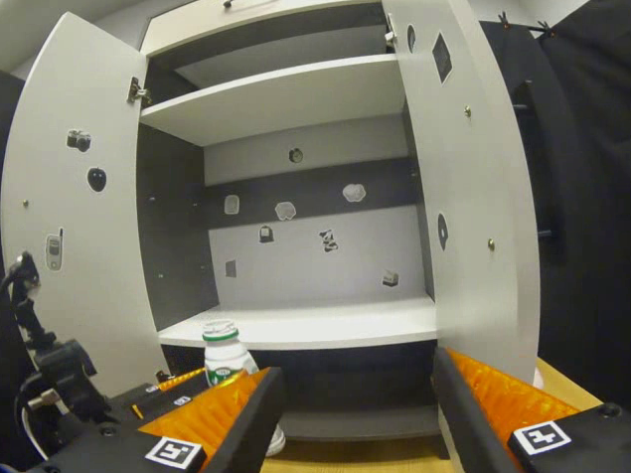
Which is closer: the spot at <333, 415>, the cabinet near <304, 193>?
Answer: the spot at <333, 415>
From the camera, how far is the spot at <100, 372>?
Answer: 0.322 m
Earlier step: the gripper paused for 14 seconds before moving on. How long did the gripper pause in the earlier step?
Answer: It paused for 14 seconds.
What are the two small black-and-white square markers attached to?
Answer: They are on the gripper, next to its orange fingers.
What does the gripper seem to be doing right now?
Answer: It seems to be working at an open cupboard, perhaps to put something in it or after opening its doors.
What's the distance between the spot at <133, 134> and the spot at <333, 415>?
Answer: 0.621 m
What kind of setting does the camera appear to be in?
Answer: It looks like an indoor workspace or test area with dark curtains or panels around it.
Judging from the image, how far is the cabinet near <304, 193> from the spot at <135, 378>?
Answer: 0.511 m
